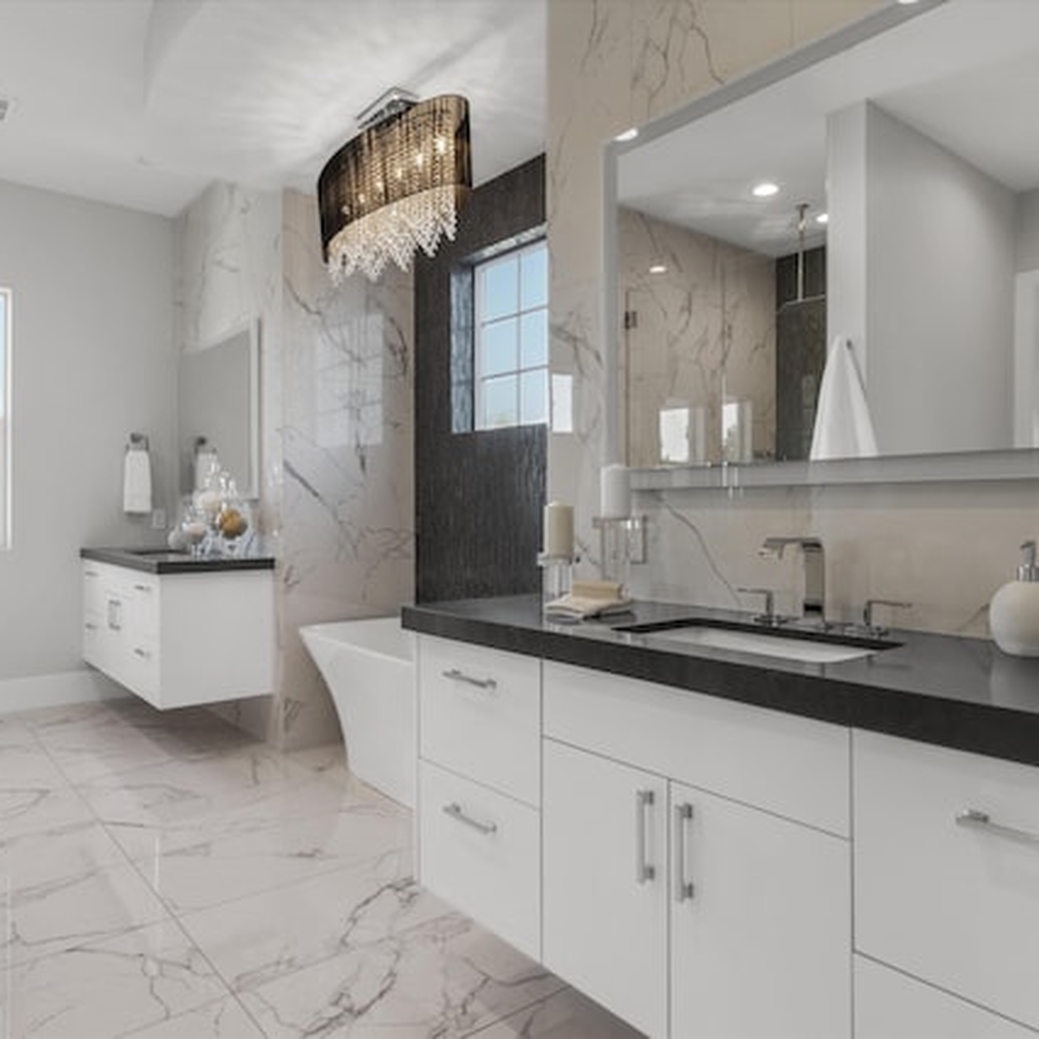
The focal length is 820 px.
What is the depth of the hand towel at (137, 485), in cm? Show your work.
Edge pixels: (138, 447), (137, 514)
True span ≈ 38.1 cm
Span in the image = √((138 - 137)² + (514 - 447)²) = 67 px
Distance = focal length · true span / span in the image = 820 · 38.1 / 67 = 466.3 cm
